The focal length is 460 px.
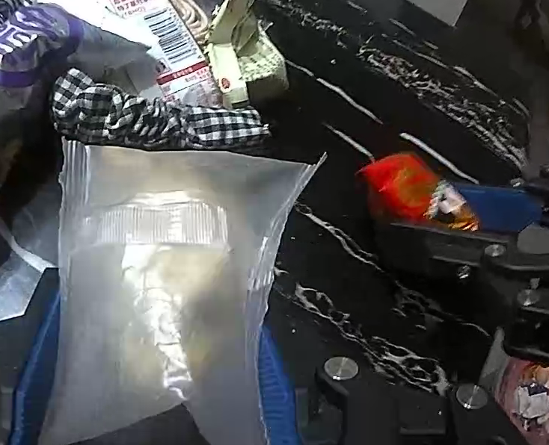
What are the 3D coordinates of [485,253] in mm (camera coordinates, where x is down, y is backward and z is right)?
(12, -142, 71)

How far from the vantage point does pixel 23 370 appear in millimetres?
73

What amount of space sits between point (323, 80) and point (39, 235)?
0.179m

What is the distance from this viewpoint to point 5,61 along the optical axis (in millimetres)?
136

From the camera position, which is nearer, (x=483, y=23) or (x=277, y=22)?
(x=277, y=22)

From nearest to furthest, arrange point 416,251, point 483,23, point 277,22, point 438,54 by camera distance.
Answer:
point 416,251
point 277,22
point 438,54
point 483,23

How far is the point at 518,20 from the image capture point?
2044 millimetres

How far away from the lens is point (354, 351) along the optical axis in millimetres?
174

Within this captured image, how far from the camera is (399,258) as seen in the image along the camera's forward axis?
0.568 feet

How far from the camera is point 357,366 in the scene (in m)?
0.087

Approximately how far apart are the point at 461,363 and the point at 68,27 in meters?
0.216

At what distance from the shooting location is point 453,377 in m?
0.181

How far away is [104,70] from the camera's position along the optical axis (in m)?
0.172

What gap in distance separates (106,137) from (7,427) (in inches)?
4.73

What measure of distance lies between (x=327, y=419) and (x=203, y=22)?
21.4 cm

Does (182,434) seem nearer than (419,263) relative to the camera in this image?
Yes

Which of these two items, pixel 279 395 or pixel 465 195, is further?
pixel 465 195

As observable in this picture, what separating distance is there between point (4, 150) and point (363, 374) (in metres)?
0.152

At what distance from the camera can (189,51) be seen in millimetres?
204

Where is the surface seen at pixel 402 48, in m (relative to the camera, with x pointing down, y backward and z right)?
(-0.119, -0.307, 0.097)

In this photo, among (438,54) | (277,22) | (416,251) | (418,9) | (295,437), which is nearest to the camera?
(295,437)

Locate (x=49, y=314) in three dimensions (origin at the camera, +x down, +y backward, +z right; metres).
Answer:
(0.021, -0.089, -0.047)

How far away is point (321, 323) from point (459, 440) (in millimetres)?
109
